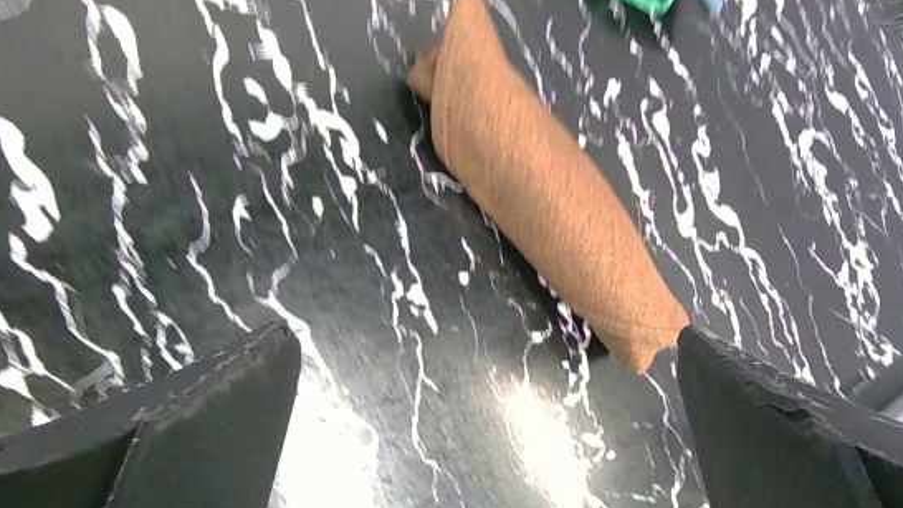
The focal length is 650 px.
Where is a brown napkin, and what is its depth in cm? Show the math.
Position in the image: (506, 149)
Opposite edges: (441, 42), (649, 362)
Span in the image = sqrt((649 - 441)^2 + (362 - 42)^2) = 382 px
Real span: about 21.1 cm
Distance from the camera = focal length * real span / span in the image = 650 * 21.1 / 382 = 35.9 cm
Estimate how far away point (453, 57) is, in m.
0.343
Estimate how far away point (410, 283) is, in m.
0.354
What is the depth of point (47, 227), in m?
0.276
